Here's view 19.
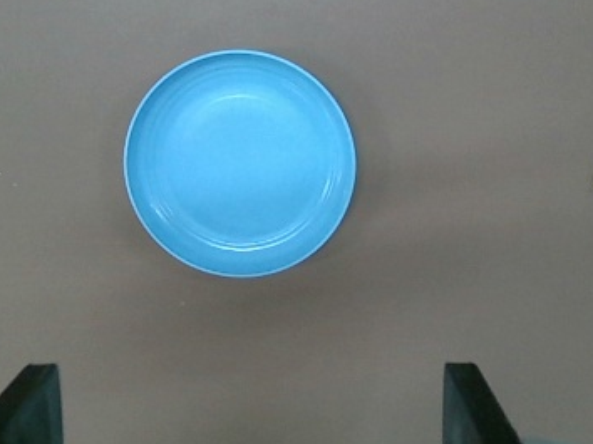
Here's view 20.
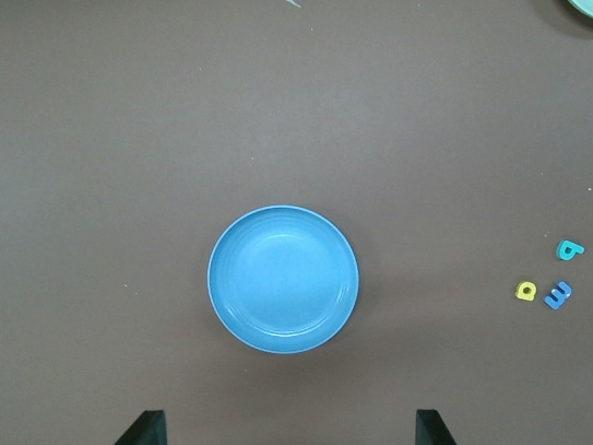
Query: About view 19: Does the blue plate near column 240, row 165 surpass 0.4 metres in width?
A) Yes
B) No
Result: B)
